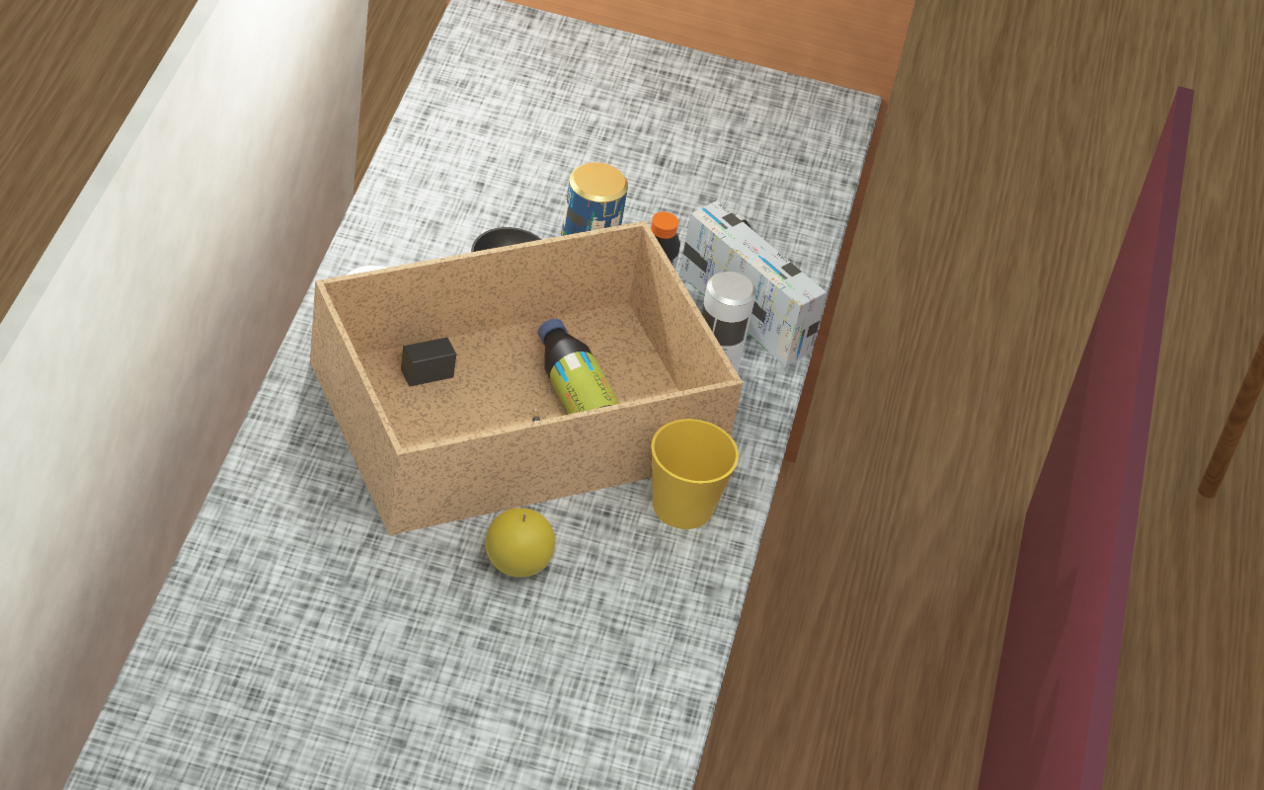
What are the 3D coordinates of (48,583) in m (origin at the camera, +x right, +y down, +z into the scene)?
(-0.583, 0.188, 2.653)

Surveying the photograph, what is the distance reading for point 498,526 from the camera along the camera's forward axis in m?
2.659

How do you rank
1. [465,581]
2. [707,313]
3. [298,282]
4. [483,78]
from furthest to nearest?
[298,282] → [483,78] → [707,313] → [465,581]

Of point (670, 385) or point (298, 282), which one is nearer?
point (670, 385)

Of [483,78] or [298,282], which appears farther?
[298,282]

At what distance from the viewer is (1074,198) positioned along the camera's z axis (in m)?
4.305

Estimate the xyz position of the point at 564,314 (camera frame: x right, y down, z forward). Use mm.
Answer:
(-76, -90, 2966)

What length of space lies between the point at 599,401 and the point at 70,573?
57.5cm

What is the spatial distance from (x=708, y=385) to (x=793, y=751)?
2.748 ft

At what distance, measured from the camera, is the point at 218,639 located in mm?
2583

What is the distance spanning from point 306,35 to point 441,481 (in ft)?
2.354

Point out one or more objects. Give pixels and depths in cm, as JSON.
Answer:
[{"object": "box", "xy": [770, 274], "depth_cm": 292.5}, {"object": "block", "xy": [428, 361], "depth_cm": 283.9}]

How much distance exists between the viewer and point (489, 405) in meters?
2.852

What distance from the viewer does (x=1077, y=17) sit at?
4.662m

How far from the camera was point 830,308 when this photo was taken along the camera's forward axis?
11.766 feet

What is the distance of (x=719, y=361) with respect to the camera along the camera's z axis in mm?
2790

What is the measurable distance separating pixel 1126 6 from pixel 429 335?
86.65 inches

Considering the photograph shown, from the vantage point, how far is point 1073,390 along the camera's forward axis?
11.663 ft
